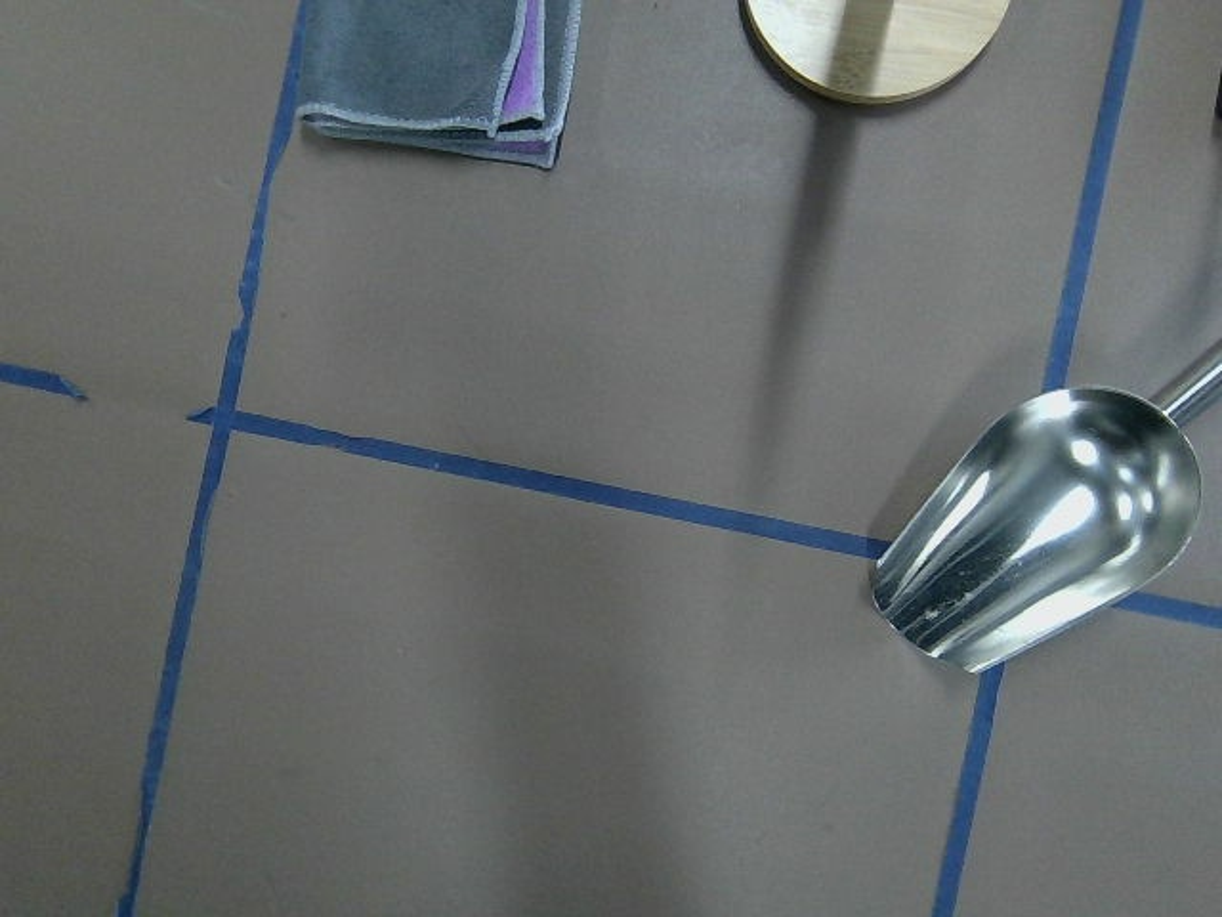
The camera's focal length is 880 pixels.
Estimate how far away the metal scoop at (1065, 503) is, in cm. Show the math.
Physical size ≈ 14.8 cm
Edges: (879, 607), (1185, 438)
Size in the image = √((1185 − 879)² + (607 − 438)²) = 350 px
Distance from the camera = focal length × physical size ÷ size in the image = 880 × 14.8 ÷ 350 = 37.2 cm
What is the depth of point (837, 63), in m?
0.422
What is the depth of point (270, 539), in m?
0.450
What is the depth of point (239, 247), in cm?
45.1
